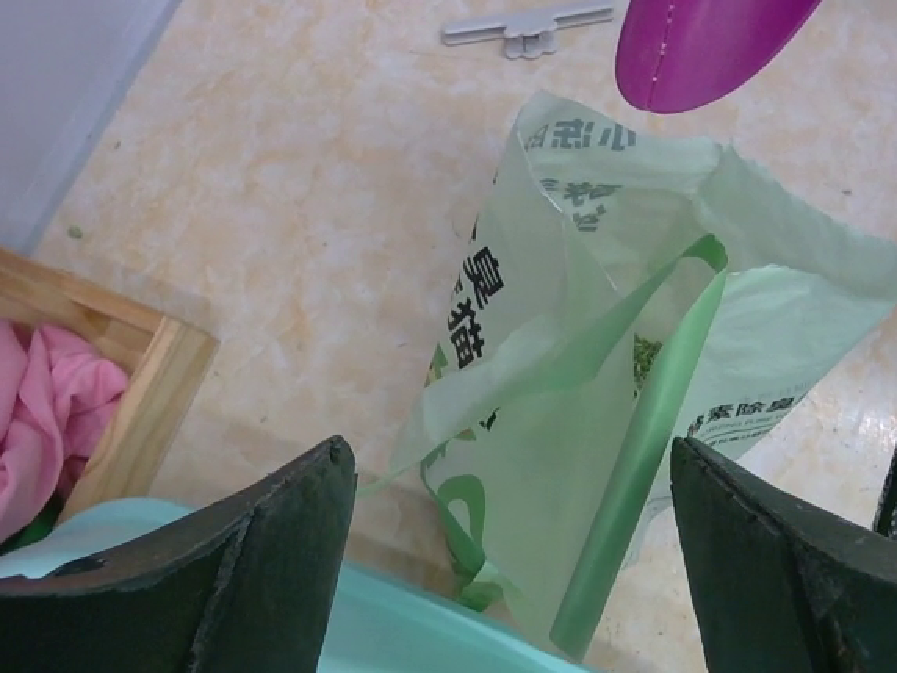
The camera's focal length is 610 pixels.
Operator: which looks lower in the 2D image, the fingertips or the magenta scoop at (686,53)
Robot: The fingertips.
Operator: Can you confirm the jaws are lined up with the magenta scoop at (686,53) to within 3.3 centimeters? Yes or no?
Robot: No.
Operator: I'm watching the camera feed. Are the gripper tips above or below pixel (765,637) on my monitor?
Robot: Above.
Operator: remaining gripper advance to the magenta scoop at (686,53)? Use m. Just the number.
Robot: 0.10
